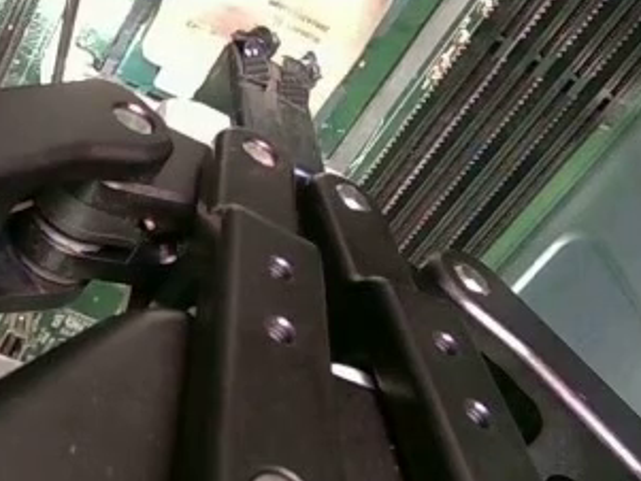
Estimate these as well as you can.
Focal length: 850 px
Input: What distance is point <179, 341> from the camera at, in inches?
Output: 3.4 in
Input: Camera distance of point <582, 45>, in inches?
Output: 7.5 in
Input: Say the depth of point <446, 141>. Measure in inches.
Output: 8.0 in
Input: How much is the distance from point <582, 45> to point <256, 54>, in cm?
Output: 7.5 cm
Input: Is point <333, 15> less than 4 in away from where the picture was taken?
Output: no
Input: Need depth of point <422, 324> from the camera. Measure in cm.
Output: 10.5 cm
